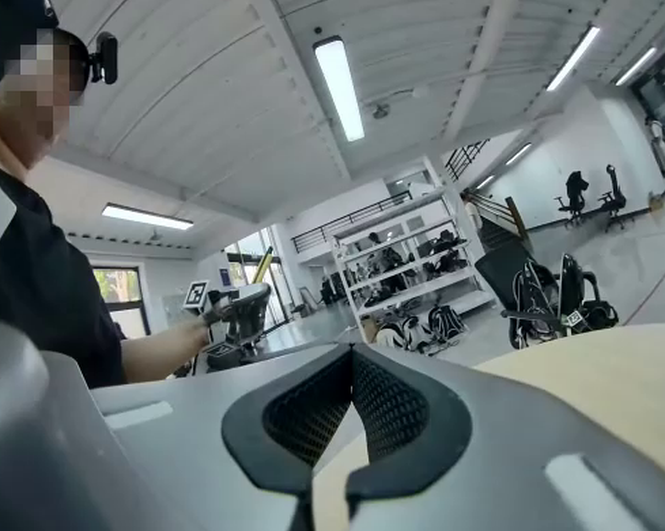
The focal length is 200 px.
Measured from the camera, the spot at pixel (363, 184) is 3.42 m away.
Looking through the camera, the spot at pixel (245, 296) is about 0.41 m away.
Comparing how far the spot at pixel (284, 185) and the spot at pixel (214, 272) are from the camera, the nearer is the spot at pixel (284, 185).
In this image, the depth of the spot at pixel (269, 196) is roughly 3.31 m.
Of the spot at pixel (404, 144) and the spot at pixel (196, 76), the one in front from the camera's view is the spot at pixel (196, 76).
